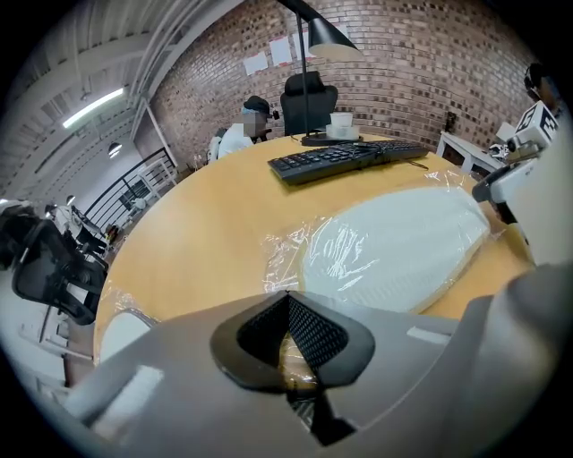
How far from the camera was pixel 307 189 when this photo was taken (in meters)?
0.220

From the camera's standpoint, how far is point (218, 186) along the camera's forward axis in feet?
0.973

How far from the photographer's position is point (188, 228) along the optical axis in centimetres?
20.7

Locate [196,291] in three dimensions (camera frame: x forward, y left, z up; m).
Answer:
(0.126, 0.100, -0.070)

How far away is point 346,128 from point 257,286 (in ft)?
1.581

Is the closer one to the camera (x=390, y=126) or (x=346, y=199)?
(x=346, y=199)

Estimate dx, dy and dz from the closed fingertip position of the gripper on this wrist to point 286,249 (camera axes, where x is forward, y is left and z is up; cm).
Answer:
(3.2, 0.9, 3.1)

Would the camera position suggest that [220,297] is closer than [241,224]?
Yes

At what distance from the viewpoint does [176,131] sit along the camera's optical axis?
7.458 ft

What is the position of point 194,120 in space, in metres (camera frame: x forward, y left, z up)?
(1.869, 1.759, 2.071)

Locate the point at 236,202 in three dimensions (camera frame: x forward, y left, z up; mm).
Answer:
(229, 88, 45)

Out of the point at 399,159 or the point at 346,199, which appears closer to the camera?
the point at 346,199

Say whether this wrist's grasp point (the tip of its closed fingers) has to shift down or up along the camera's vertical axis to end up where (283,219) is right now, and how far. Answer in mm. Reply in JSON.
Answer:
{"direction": "up", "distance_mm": 65}

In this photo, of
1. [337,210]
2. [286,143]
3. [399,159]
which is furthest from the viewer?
[286,143]

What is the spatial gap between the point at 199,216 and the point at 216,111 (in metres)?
2.490

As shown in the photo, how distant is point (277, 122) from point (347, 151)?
1.667m

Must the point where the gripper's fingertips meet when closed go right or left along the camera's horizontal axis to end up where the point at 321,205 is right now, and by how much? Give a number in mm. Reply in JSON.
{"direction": "right", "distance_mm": 41}

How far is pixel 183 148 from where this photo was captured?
262.3 cm

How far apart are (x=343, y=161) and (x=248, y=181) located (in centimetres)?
19.6

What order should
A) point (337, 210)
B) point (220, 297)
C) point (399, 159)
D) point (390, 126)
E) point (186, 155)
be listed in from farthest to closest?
point (186, 155)
point (390, 126)
point (399, 159)
point (337, 210)
point (220, 297)

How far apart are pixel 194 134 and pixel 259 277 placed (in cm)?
339.9

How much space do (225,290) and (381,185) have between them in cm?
27.5

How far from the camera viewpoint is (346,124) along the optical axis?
34.5 cm

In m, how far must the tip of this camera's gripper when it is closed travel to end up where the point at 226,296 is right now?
0.068

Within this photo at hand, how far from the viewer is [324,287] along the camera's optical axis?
0.379ft

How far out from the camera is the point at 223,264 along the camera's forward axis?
14.5cm

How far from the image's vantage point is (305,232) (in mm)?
152
